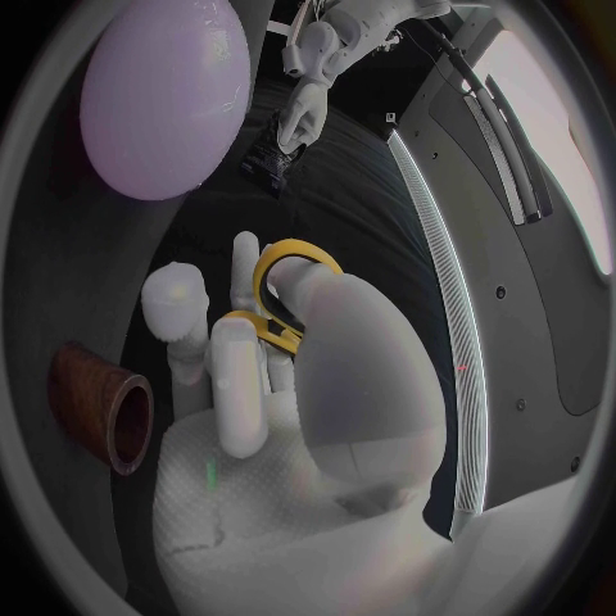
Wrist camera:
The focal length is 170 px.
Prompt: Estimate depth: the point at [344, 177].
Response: 113.5 cm

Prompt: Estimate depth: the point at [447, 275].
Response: 119.2 cm

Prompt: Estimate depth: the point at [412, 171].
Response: 158.0 cm

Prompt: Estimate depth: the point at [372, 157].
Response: 154.4 cm

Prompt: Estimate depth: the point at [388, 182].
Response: 145.9 cm

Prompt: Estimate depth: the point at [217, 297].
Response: 56.2 cm

